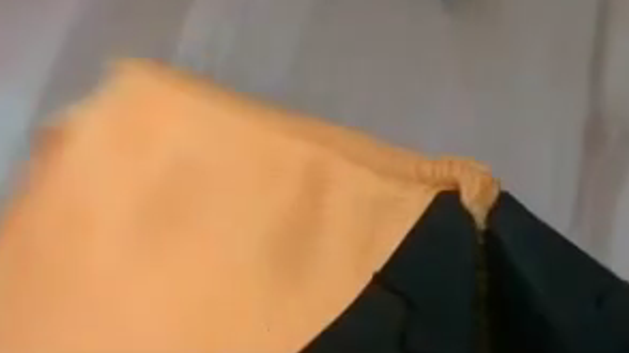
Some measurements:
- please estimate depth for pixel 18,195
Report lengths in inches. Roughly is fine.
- 9in
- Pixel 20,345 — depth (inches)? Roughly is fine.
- 9in
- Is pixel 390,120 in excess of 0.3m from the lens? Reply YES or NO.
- NO
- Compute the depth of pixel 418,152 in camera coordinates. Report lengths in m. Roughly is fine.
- 0.20m
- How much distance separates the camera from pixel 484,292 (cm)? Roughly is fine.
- 9cm
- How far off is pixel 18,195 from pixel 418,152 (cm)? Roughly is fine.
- 13cm
